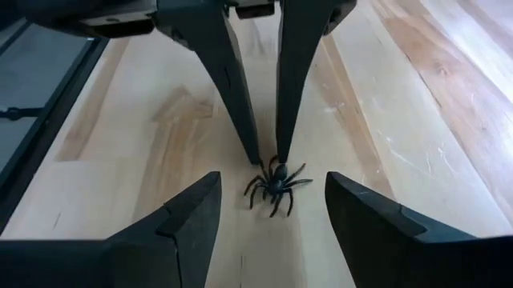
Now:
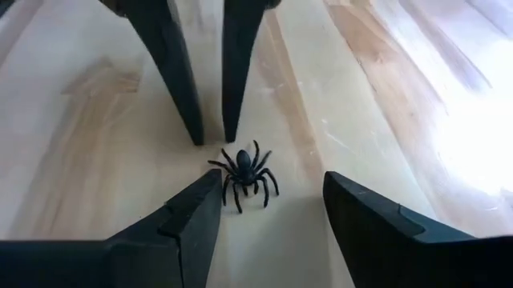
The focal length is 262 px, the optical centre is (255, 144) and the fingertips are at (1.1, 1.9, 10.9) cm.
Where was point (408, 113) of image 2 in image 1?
[479, 128]
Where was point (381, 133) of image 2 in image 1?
[450, 150]
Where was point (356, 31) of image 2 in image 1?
[415, 43]
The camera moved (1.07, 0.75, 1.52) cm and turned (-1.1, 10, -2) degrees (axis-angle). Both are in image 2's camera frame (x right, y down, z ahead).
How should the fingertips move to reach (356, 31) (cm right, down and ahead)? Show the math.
Match in image 1: (415, 43)
Lens distortion: small
Corrected for the turn = (415, 43) rotated by (1.1, -10, 2) degrees = (362, 50)
Parallax in y = 50 - 31 = 19 px
Pixels from centre = 50 - 144 = -94 px
Depth = (focal length * move down - pixels from centre * move ahead) / parallax = (262 * 0.75 - (-94) * 1.52) / 19 = (196.5 - (-142.88)) / 19 = 339.38 / 19 = 17.9 cm
Right of the camera = (x - centre x) * depth / focal length = (356 - 255) * 17.9 / 262 = 6.9 cm
Down from the camera = (y - centre y) * depth / focal length = (31 - 144) * 17.9 / 262 = -7.7 cm
Offset = (right, down, depth) - fingertips = (6.9, -7.7, 17.9) - (1.1, 1.9, 10.9) = (5.8, -9.6, 7.0) cm
Between the fingers? no
